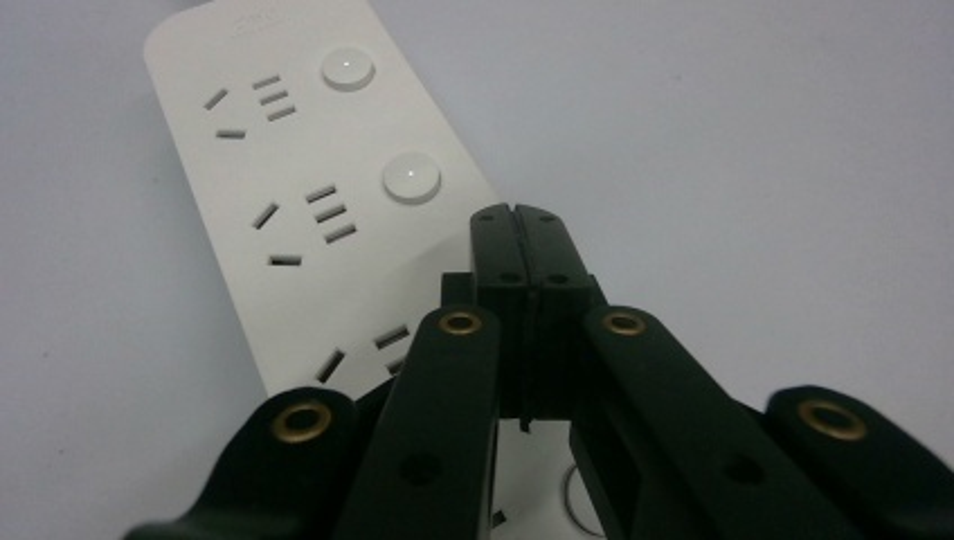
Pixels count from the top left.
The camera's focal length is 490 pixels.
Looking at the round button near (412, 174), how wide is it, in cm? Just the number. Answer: 1.4
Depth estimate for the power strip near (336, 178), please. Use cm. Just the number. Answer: 12.5
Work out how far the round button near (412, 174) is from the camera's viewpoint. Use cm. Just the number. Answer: 12.4
